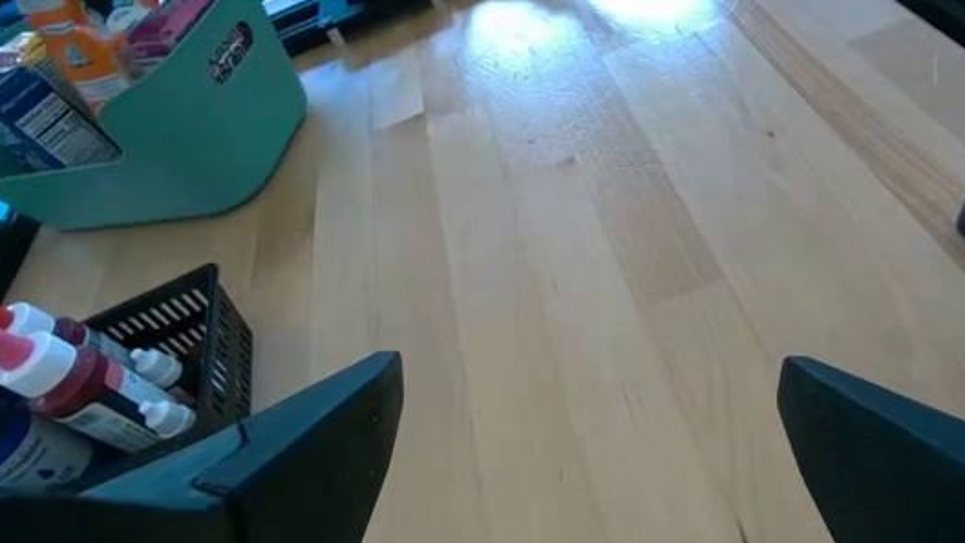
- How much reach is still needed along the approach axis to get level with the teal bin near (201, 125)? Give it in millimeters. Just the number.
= 336
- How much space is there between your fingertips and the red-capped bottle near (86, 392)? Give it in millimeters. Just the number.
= 279
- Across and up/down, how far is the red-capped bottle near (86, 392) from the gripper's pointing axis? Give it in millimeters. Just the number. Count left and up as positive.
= [+222, -90]
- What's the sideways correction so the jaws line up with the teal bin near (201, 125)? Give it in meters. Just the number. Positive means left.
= +0.250
